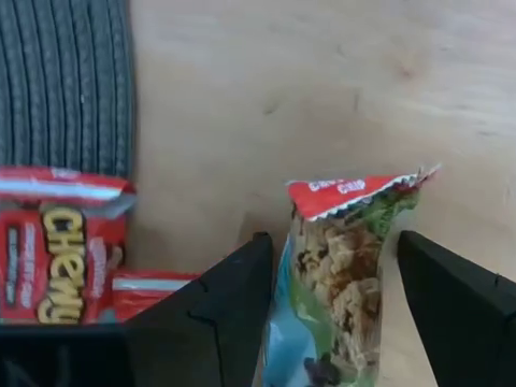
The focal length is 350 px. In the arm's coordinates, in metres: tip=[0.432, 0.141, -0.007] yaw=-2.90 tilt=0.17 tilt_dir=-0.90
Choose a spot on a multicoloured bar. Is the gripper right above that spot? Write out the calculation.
Multicoloured bar: at (339, 268)
Going straight down, the gripper lands at: (344, 250)
Gap right in the image ≈ -0.002 m
Gap up in the image ≈ 0.005 m, ignoring height (the point only appears below the landing spot because of the viewpoint)
Image right, in the arm's axes = (cos(yaw), sin(yaw)) = (cos(-2.90), sin(-2.90)) = (-0.971, -0.239)
Image up, in the arm's axes = (-sin(yaw), cos(yaw)) = (0.239, -0.971)
Move = gap right × image right + gap up × image up = -0.002 × (-0.971, -0.239) + 0.005 × (0.239, -0.971) = (0.003, -0.004) m
Target = tip + move = (0.432, 0.141) + (0.003, -0.004) = (0.435, 0.137) m
Length of the move = √(0.003² + (-0.004)²) = 0.005 m
Lined up (within 0.02 m)? 0.005 < 0.02, so yes
